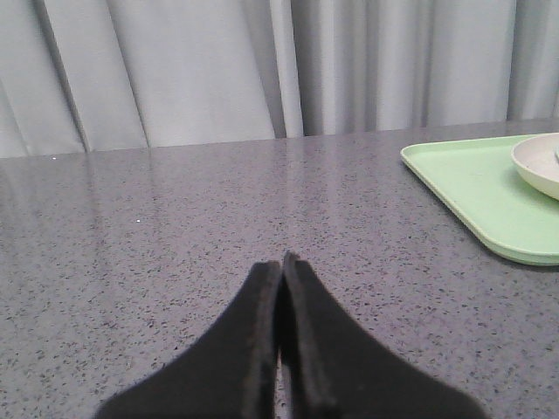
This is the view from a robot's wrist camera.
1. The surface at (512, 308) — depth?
around 0.248 meters
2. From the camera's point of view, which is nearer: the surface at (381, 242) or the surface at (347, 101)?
the surface at (381, 242)
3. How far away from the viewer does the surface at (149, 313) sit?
around 0.267 meters
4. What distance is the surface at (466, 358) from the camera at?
around 0.216 meters
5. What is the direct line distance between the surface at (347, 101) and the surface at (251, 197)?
around 0.274 meters
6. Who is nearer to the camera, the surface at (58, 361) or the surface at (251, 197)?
the surface at (58, 361)
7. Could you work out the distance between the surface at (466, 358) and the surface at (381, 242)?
around 0.123 meters
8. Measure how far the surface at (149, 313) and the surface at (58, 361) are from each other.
around 0.053 meters
